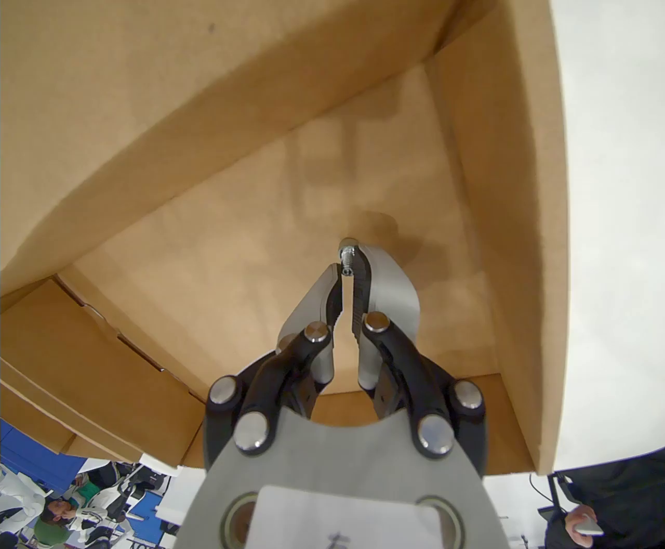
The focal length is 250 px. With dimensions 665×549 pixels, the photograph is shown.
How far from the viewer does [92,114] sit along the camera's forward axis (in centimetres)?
5.5

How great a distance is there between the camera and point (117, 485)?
2037 millimetres

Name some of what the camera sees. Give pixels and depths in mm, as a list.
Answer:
- small metal screw [347, 253]: 130 mm

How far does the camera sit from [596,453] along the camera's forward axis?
0.810 ft

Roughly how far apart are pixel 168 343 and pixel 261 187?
0.184 m

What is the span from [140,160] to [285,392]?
79 millimetres

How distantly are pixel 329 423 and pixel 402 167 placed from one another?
7.97 inches

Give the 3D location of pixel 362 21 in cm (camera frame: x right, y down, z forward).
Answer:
(0.4, -4.7, 4.6)

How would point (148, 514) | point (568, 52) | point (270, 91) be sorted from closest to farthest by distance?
1. point (270, 91)
2. point (568, 52)
3. point (148, 514)

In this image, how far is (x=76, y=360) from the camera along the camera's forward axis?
18.4cm

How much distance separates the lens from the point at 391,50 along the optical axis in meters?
0.065

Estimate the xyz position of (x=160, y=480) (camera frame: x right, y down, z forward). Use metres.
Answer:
(-2.281, 2.729, 2.838)

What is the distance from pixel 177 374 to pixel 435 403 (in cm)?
27.7

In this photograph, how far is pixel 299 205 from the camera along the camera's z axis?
128mm

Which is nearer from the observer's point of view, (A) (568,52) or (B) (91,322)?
(A) (568,52)

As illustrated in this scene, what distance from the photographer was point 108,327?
0.211 metres

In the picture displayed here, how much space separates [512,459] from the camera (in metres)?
0.140

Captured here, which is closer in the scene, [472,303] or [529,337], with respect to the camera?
[529,337]
